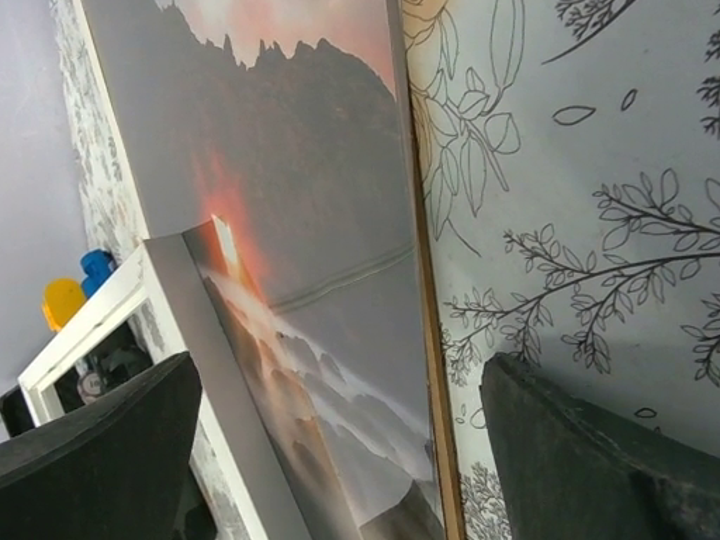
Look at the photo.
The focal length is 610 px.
<question>How far back from the lens is the spot at pixel (588, 71)?
[A] 22.8 cm
[B] 49.8 cm
[C] 10.4 cm</question>
<answer>[C] 10.4 cm</answer>
<question>camera to the spot at pixel (414, 63) distance pls
[A] 20.7 cm
[B] 14.1 cm</question>
<answer>[B] 14.1 cm</answer>
<question>From where this photo was taken, how far away is the spot at pixel (377, 296)?
[A] 146.0 cm
[B] 18.5 cm
[C] 73.3 cm
[D] 36.8 cm</question>
<answer>[B] 18.5 cm</answer>
